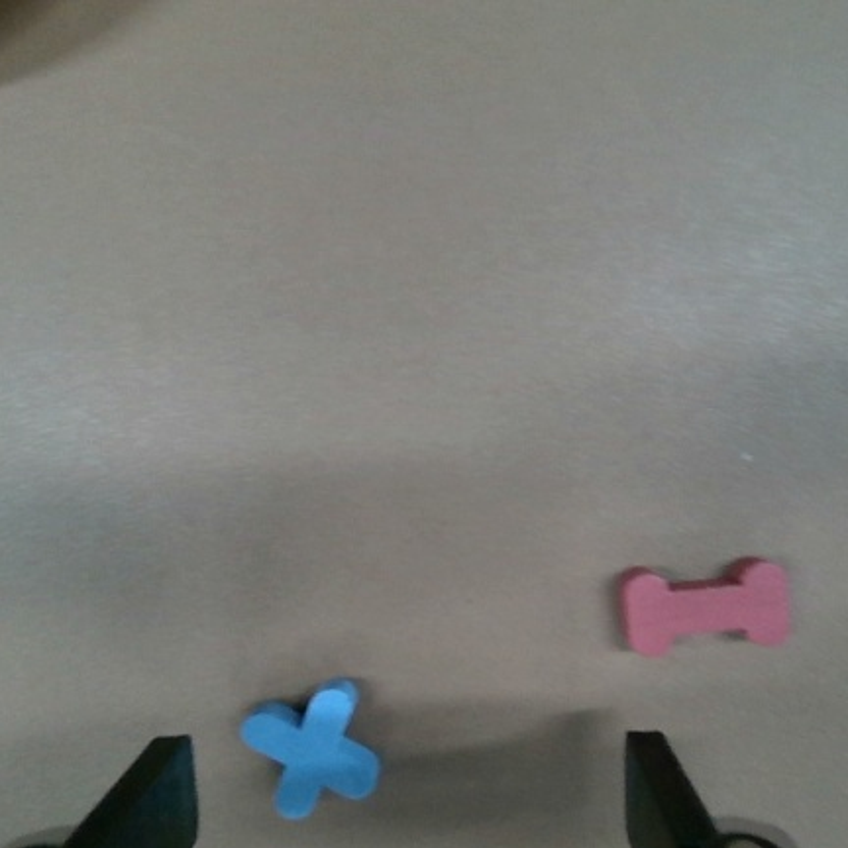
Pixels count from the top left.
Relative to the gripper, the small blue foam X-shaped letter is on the left.
